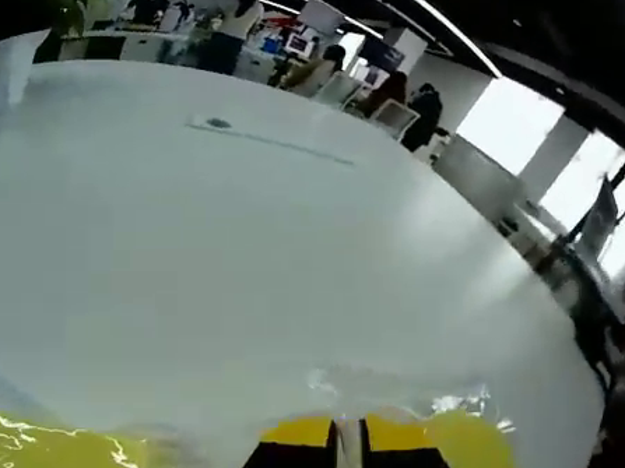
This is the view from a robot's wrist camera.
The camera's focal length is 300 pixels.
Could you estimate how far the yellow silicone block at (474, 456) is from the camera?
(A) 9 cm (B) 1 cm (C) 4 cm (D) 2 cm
A
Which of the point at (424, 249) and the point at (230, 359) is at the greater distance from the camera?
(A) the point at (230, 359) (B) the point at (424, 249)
B
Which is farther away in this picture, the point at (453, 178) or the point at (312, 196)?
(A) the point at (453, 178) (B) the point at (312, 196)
A
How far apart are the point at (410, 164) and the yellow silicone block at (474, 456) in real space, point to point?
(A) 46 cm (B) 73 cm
B
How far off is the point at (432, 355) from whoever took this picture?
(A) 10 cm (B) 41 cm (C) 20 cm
C
